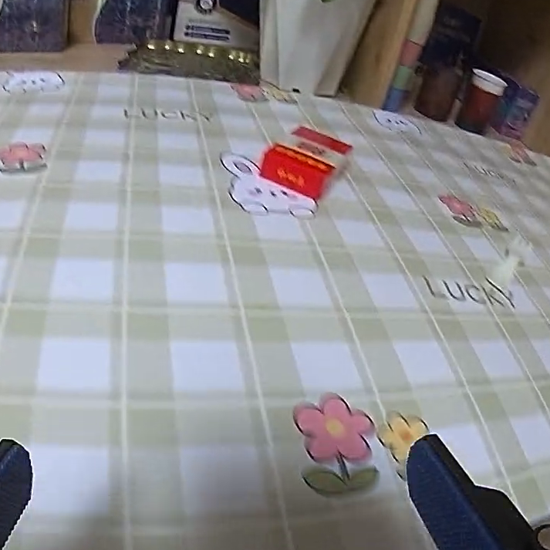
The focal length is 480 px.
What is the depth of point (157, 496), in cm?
18.5
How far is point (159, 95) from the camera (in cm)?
48.8
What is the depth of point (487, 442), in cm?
22.8
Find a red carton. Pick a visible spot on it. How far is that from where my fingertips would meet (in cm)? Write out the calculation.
Where the fingertips would meet: at (214, 429), depth ≈ 13.1 cm
Red carton: at (306, 160), depth ≈ 37.4 cm
Forward = object depth - fingertip depth = 37.4 - 13.1 = 24.3 cm
Right of the fingertips ≈ 7.5 cm
Down from the fingertips ≈ -15.4 cm
Straight-line distance = √(forward² + right² + down²) = √(24.3² + 7.5² + (-15.4)²) = 29.7 cm
